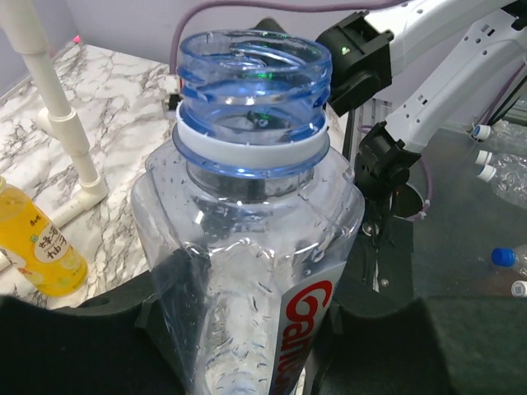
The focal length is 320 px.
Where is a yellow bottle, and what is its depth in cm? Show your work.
Location: (35, 247)
Edges: (9, 259), (50, 222)
Size in pixels = sqrt((50 - 9)^2 + (259 - 222)^2) = 55 px
Real size ≈ 5.8 cm
Distance = focal length * real size / size in pixels = 320 * 5.8 / 55 = 33.7 cm
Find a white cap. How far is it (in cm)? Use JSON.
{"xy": [487, 172], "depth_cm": 64.3}
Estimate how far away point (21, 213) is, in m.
0.328
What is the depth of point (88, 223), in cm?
51.8
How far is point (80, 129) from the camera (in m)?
0.432
